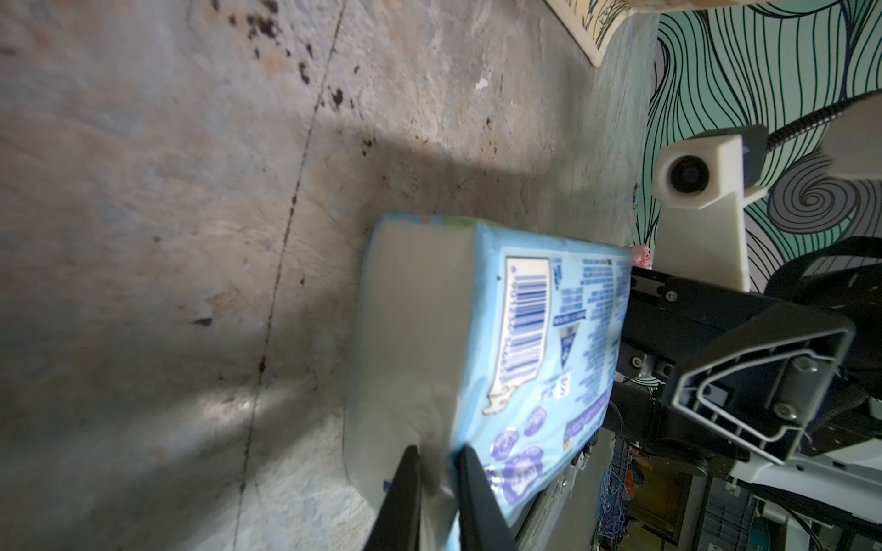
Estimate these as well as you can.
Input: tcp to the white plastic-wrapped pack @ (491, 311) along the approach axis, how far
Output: 0.010 meters ahead.
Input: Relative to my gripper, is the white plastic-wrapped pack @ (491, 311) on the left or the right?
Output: That's right.
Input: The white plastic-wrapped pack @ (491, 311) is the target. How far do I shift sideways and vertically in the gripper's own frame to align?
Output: It's 0.015 meters right and 0.043 meters up in the gripper's frame.
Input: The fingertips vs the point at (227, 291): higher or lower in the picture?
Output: The fingertips are lower in the picture.
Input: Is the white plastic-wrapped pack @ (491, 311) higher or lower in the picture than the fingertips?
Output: The white plastic-wrapped pack @ (491, 311) is higher in the picture.
